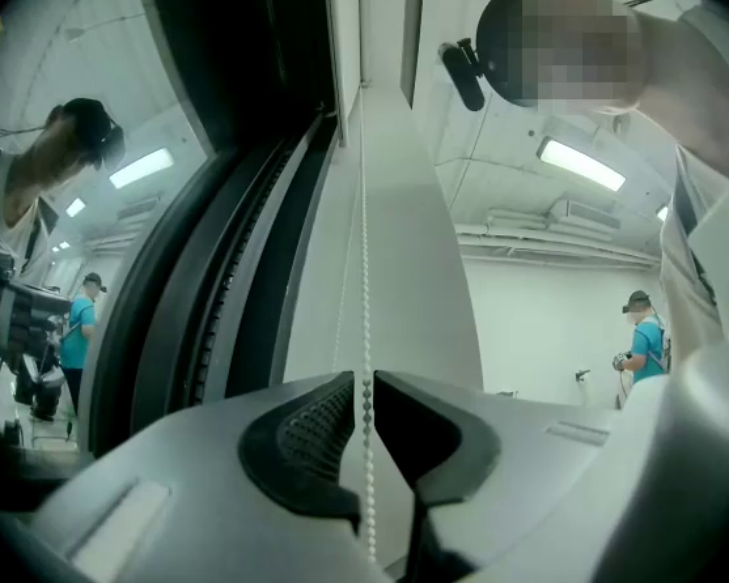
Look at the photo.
The distance between the lens and the spot at pixel column 420, row 238 is 0.9 feet.
The distance from the spot at pixel column 547, row 316 to the spot at pixel column 462, row 170 is 6.2 feet.
How much farther the spot at pixel column 458, row 153 is than the spot at pixel column 399, row 238 from the camera: 3.4 feet.
From the lens, the spot at pixel column 462, row 170 is about 4.8 feet away.
The spot at pixel column 295, row 365 appears at a camera distance of 0.7 feet.
The picture puts the spot at pixel column 547, row 316 at a depth of 5.8 feet.
Relative to the camera, the spot at pixel column 545, row 371 sits at a depth of 5.1 feet.
